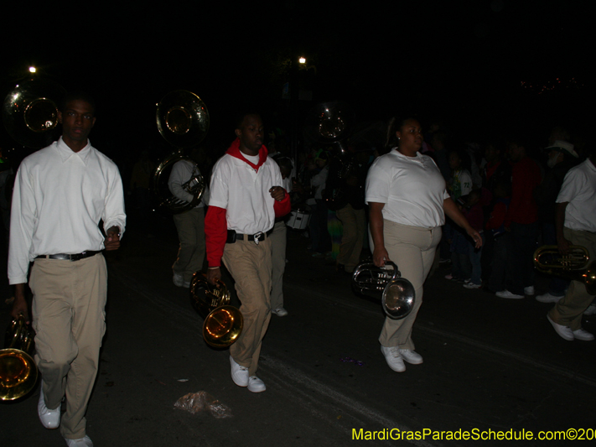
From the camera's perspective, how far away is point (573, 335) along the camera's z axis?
5.34 meters

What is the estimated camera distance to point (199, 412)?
146 inches

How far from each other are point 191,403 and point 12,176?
223 inches

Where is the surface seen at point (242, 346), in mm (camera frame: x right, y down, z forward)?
(-463, 1029, 4015)

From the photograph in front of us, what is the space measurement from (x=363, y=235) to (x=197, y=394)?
4996 millimetres

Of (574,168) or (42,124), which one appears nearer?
(574,168)

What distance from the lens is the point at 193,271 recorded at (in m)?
7.22

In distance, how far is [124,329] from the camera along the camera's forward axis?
5519 millimetres

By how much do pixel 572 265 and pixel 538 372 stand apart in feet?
4.28

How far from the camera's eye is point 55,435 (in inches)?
134

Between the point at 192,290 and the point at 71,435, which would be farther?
the point at 192,290

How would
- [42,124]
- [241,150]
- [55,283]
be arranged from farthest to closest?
[42,124]
[241,150]
[55,283]

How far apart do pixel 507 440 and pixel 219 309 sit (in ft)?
7.63

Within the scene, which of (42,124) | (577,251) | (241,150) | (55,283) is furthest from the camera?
(42,124)

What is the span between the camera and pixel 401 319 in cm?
436

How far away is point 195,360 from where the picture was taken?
4.69 metres

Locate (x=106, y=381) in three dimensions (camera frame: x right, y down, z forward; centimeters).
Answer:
(-170, 139, 422)

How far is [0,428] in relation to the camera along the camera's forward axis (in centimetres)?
348

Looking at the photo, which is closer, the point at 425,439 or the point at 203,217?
the point at 425,439

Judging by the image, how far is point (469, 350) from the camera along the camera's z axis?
5065mm

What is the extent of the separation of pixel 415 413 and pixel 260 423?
120cm

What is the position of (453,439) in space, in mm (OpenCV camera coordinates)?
(1101, 1530, 3446)

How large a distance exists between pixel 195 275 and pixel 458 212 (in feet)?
8.40
